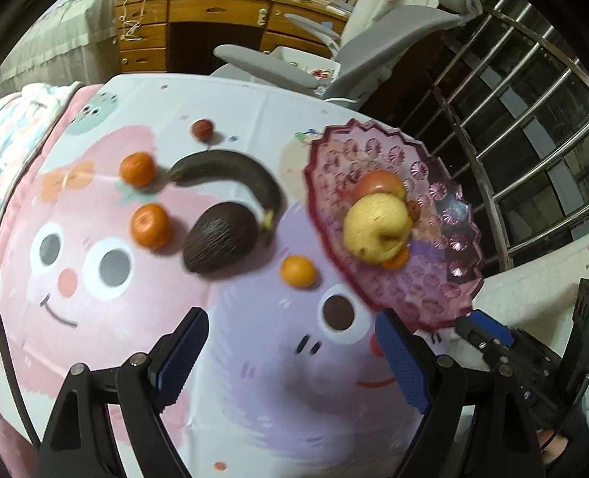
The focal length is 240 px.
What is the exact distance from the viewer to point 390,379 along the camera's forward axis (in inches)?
8.95

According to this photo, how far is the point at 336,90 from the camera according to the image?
485 millimetres

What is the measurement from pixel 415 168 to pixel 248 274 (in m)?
0.28

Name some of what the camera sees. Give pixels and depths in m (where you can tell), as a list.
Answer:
- avocado [221, 239]: 0.192 m
- wooden desk [197, 19]
- black banana [232, 166]: 0.251 m
- yellow pear [377, 226]: 0.203 m
- grey office chair [363, 49]
- small reddish fruit [202, 129]: 0.260 m

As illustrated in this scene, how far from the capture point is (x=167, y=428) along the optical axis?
149mm

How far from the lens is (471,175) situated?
41.8 centimetres

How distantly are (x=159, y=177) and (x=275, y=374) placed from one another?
25.2 cm

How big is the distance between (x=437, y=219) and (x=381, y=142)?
0.464 ft

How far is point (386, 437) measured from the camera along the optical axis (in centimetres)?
19.5

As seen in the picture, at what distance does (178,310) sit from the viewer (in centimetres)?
20.0

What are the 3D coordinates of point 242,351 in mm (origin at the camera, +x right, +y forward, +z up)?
(-48, 202, -106)

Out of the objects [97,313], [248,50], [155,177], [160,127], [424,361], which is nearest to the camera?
[424,361]

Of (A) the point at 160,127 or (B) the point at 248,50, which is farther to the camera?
(B) the point at 248,50

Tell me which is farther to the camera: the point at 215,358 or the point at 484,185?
the point at 484,185

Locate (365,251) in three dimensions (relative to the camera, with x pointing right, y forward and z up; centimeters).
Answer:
(6.6, 21.5, -1.1)

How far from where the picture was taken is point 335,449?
179 millimetres

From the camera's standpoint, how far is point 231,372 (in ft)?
0.63

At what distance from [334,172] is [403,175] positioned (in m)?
0.13
